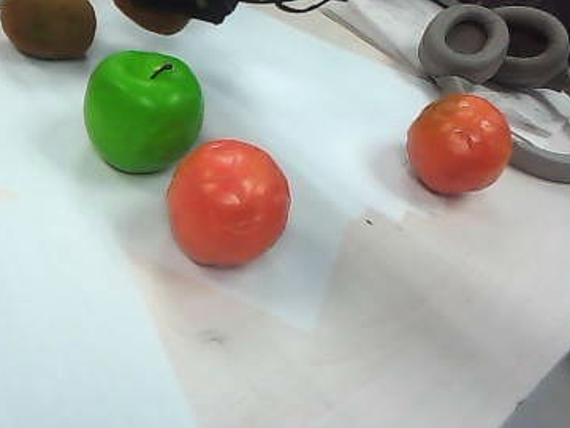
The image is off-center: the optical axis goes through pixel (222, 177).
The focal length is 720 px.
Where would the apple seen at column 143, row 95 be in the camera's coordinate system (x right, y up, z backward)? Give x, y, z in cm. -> [-5.0, 5.1, -45.1]
